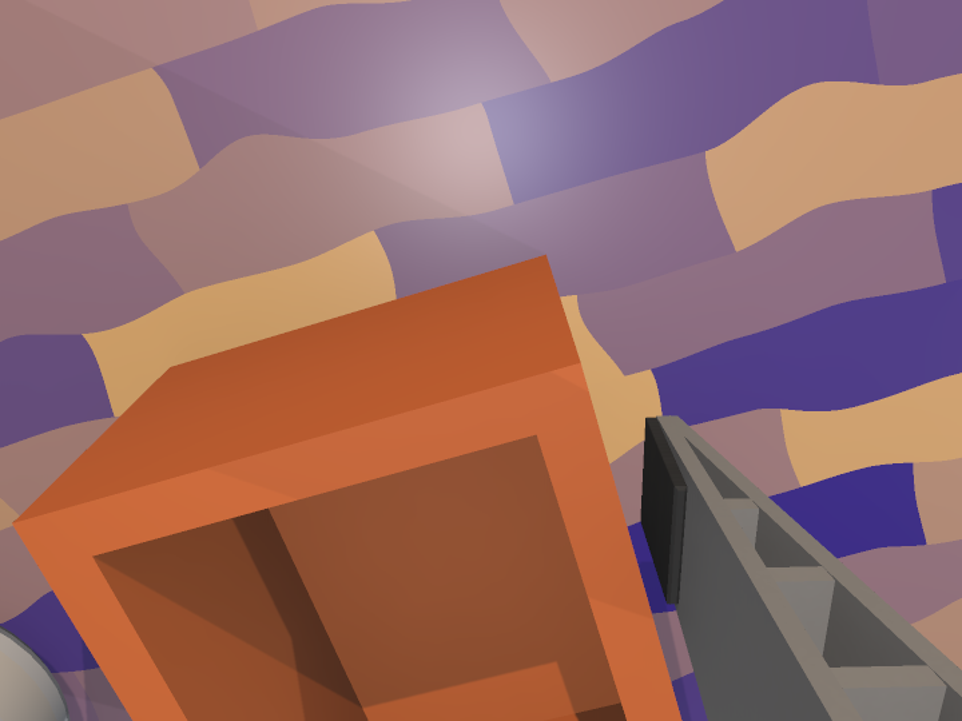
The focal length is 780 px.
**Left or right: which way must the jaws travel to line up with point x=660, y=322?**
Hmm, right.

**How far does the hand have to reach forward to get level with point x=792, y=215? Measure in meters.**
Approximately 0.03 m.

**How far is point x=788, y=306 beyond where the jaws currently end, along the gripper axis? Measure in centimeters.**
Looks like 3 cm.

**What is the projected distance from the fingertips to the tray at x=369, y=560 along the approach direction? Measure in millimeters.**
Looks like 25 mm.

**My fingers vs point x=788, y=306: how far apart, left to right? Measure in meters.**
Close to 0.08 m right.

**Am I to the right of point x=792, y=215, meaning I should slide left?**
nope

